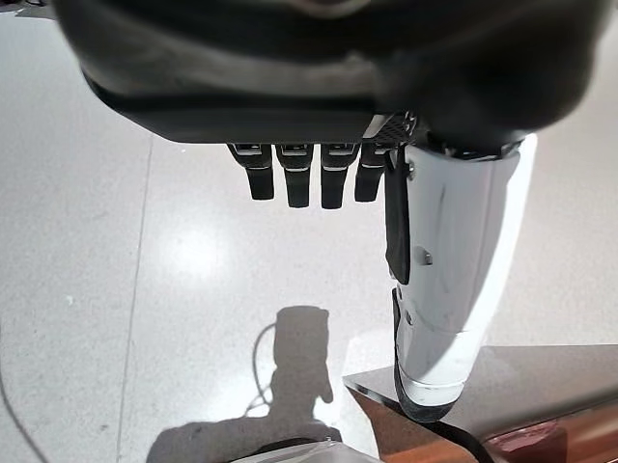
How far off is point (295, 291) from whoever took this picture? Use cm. 58.4 centimeters or so.
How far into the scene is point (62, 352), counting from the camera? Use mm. Approximately 508 millimeters.
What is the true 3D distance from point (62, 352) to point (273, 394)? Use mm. I'd say 349 millimeters.
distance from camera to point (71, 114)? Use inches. Somewhere near 30.0 inches.
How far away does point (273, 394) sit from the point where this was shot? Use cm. Somewhere near 49.8 centimeters.
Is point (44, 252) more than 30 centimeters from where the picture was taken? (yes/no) yes
